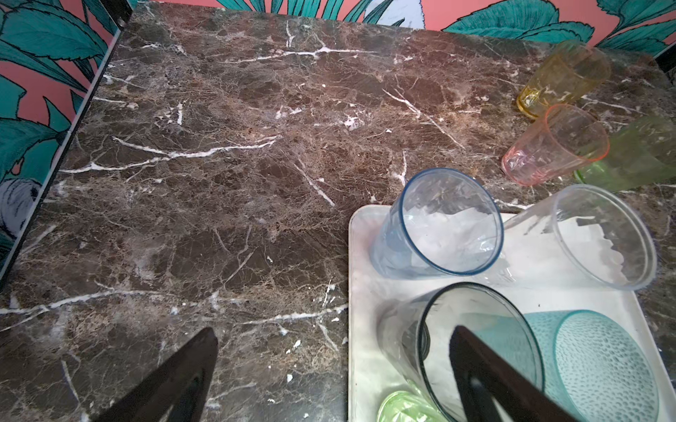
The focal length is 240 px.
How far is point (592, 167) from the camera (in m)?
0.367
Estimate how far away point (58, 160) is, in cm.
37.2
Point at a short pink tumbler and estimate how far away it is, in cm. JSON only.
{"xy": [562, 148], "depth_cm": 29.4}
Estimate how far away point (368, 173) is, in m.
0.359
